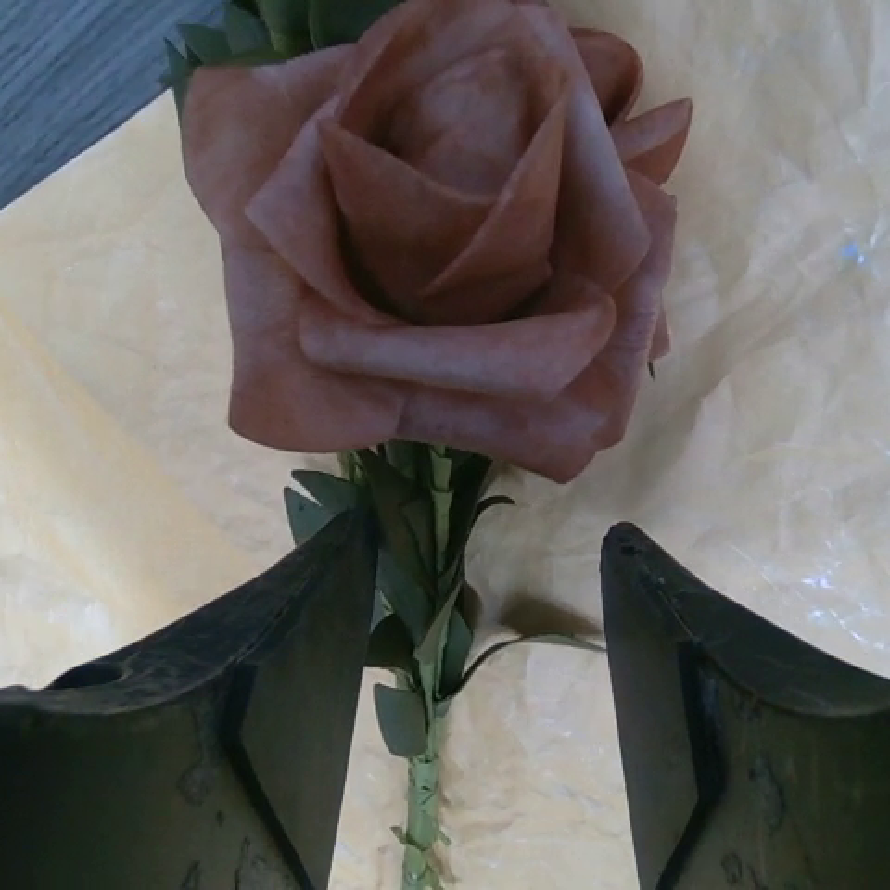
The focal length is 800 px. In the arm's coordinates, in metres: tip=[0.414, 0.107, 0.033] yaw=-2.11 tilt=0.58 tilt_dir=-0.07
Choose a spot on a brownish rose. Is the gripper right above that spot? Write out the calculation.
Brownish rose: at (429, 171)
Spot straight below the gripper: (508, 502)
Error right in the picture ≈ 0.004 m
Error up in the picture ≈ 0.065 m
Picture right, in the arm's axes = (cos(yaw), sin(yaw)) = (cos(-2.11), sin(-2.11)) = (-0.513, -0.858)
Picture up, in the arm's axes = (-sin(yaw), cos(yaw)) = (0.858, -0.513)
Move = error right * picture right + error up * picture up = 0.004 * (-0.513, -0.858) + 0.065 * (0.858, -0.513) = (0.054, -0.037) m
Target = tip + move = (0.414, 0.107) + (0.054, -0.037) = (0.468, 0.070) m
Length of the move = sqrt(0.054^2 + (-0.037)^2) = 0.065 m
Lined up (within 0.02 m)? 0.065 >= 0.02, so no
